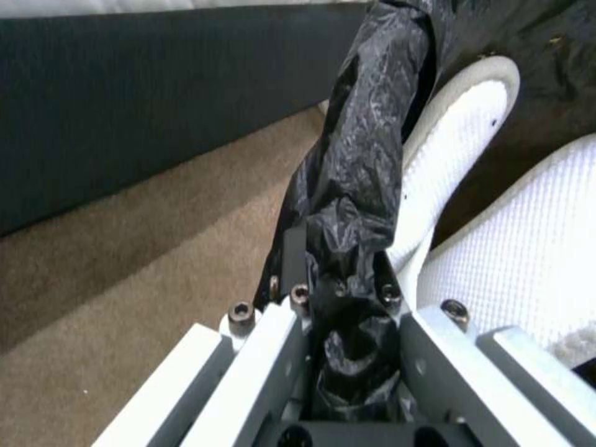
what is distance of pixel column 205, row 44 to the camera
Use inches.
I'd say 12.6 in.
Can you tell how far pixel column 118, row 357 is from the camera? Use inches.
It's roughly 16.7 in from the lens.
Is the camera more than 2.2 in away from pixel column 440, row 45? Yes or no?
Yes.
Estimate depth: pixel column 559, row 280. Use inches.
Close to 6.3 in.
